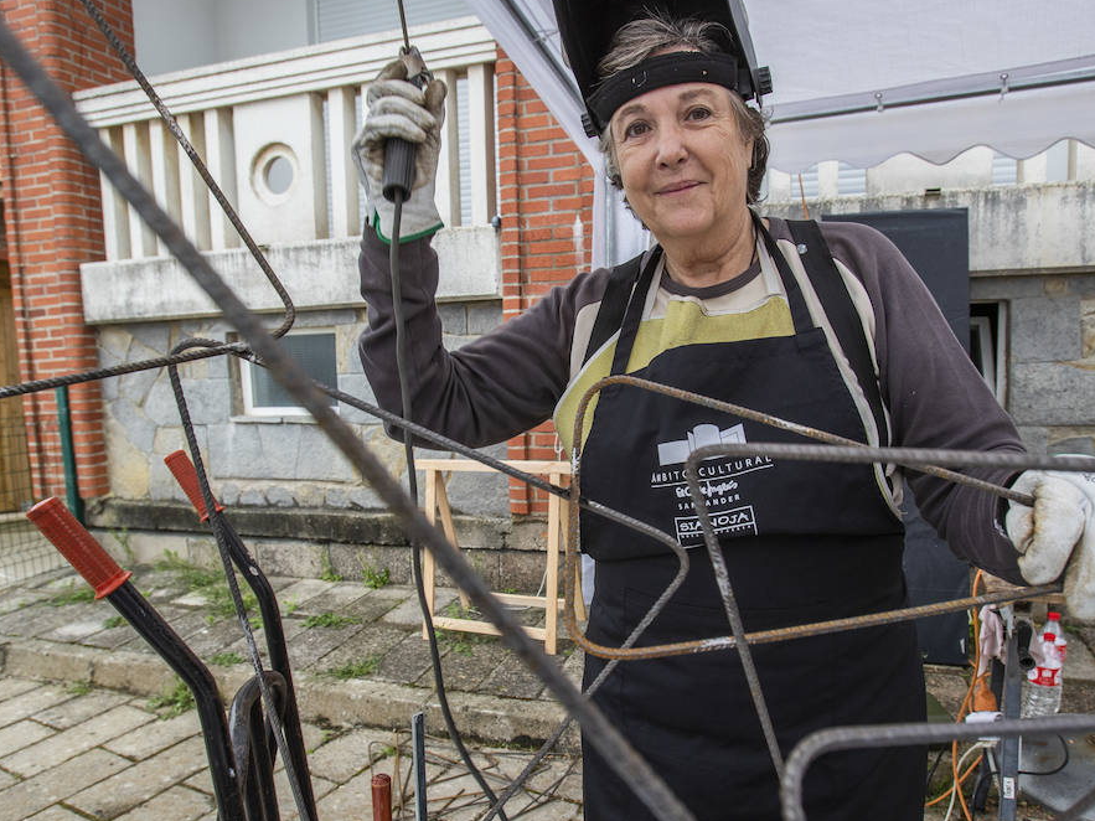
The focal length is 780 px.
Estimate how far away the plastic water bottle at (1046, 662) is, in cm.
220.5
